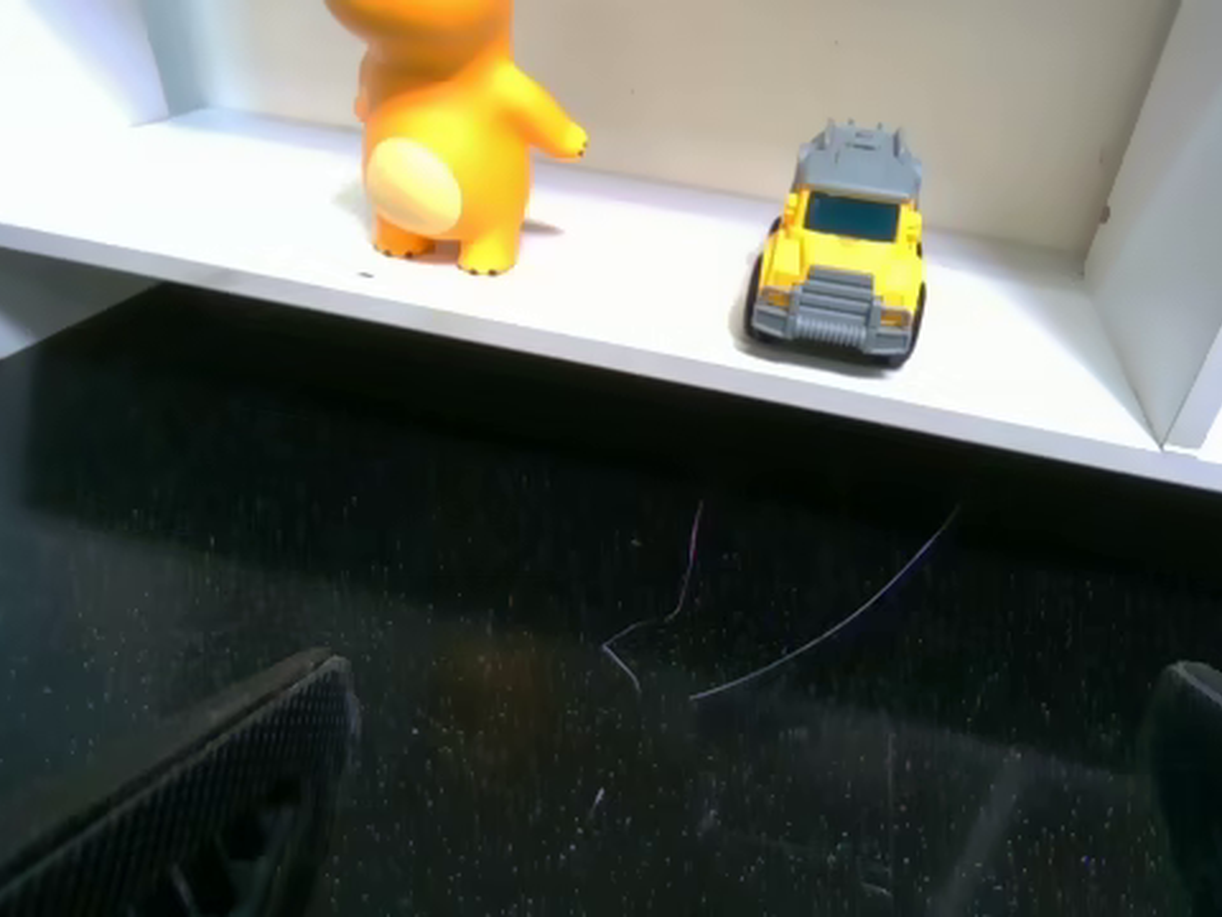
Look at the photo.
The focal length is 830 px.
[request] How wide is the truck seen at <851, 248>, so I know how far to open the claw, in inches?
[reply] About 2.1 inches.
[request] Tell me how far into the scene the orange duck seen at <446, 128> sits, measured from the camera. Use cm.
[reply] I'd say 30.4 centimetres.
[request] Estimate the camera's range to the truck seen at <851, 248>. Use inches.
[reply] Around 11.2 inches.
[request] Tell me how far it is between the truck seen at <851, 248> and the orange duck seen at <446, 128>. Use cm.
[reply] Somewhere around 15.5 centimetres.
